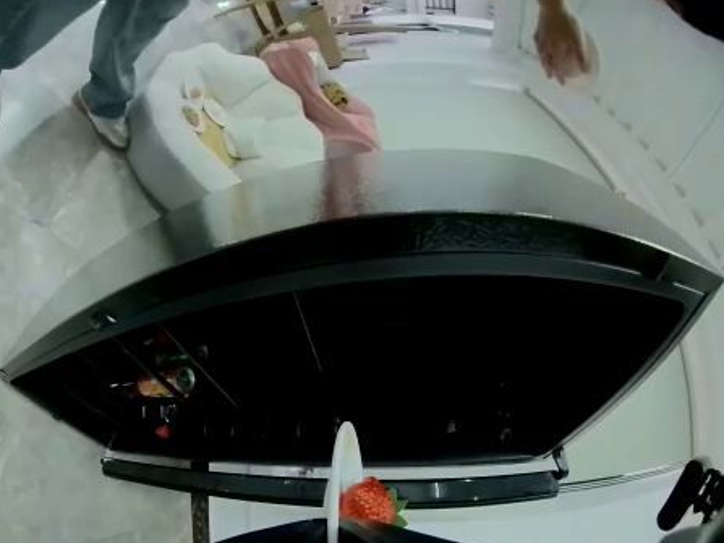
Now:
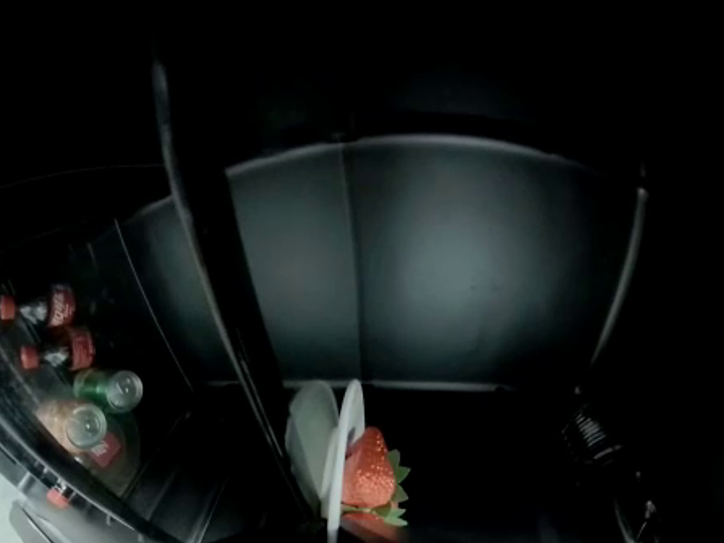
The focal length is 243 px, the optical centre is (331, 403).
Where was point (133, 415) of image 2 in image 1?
[202, 368]
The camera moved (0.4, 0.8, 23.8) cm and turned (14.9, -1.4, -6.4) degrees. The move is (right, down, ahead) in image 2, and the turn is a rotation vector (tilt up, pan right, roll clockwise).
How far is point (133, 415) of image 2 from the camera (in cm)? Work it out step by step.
Match in image 1: (202, 368)
Lens distortion: too large to triangulate
Estimated depth ~ 29.2 cm
